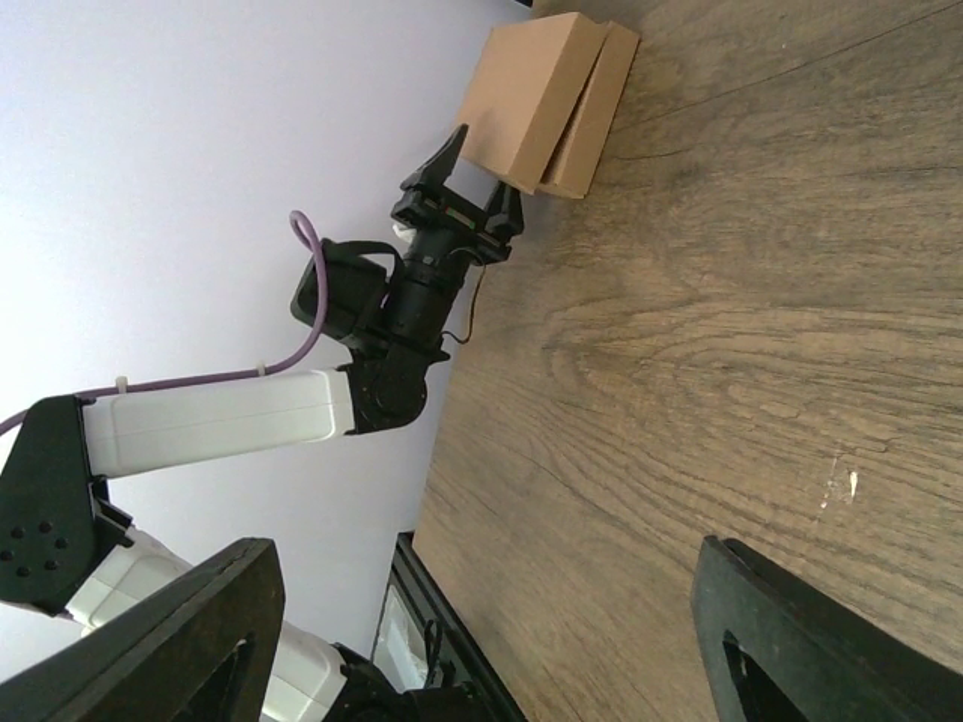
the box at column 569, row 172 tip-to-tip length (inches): 5.4
